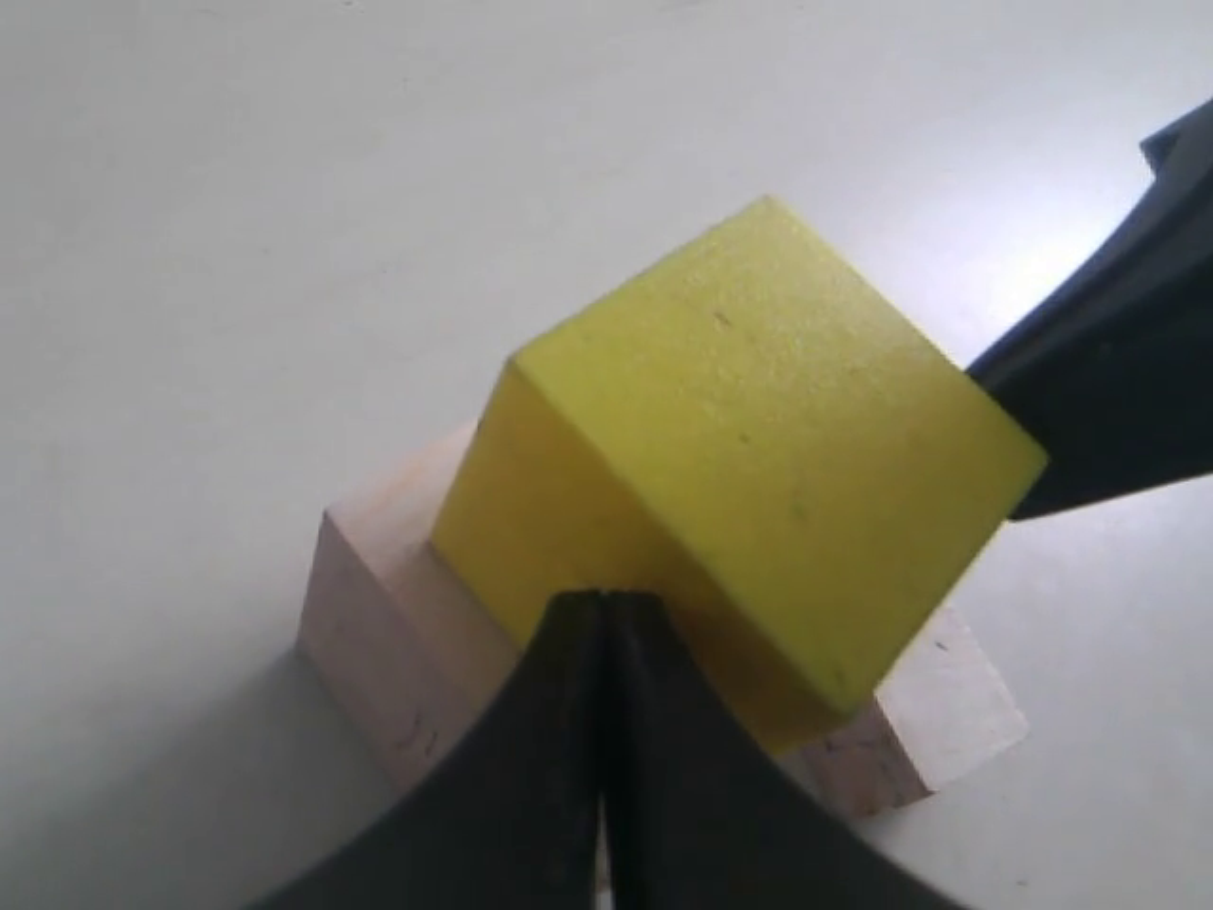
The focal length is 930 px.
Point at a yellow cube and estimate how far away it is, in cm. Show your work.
Location: (740, 440)
Endpoints: (552, 332), (898, 654)
Size in pixels = √((898 − 552)² + (654 − 332)²) = 473 px
Actual size ≈ 5.6 cm
Distance from the camera = focal length × actual size / size in pixels = 930 × 5.6 / 473 = 11.0 cm
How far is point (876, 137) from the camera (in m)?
0.42
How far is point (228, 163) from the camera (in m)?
0.29
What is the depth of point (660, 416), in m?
0.12
